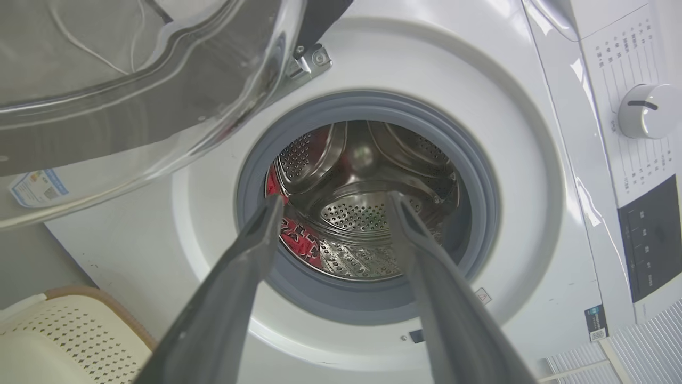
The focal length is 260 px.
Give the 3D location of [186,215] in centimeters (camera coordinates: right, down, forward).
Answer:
(-22.0, 4.4, 38.1)

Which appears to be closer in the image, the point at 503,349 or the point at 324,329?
the point at 503,349

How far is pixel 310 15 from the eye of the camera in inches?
8.11

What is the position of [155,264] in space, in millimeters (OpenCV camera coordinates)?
(-284, 123, 405)

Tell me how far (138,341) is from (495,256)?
0.52 meters

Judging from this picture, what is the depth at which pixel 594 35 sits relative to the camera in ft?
0.80

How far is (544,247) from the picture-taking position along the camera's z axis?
32.5 cm

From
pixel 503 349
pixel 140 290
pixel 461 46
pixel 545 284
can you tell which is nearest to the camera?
pixel 503 349

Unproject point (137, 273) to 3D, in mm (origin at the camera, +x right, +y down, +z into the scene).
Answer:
(-323, 143, 418)

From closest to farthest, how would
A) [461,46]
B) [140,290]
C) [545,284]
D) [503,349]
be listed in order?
1. [503,349]
2. [461,46]
3. [545,284]
4. [140,290]

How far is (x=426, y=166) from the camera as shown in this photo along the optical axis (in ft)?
2.29

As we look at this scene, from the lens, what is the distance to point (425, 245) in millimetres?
77

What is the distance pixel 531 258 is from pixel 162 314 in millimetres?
574

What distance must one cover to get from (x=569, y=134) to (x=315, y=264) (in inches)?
16.78

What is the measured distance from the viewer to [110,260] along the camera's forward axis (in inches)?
16.42

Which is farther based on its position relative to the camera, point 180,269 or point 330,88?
point 180,269

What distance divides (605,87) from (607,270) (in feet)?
0.75

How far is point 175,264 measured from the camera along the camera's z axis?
0.40 metres

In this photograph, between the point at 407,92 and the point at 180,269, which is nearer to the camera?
the point at 407,92

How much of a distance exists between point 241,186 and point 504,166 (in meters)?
0.33

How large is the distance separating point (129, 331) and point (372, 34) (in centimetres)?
50.8

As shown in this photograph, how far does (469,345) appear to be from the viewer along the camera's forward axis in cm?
5.3

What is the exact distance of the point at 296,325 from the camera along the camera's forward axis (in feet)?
1.44
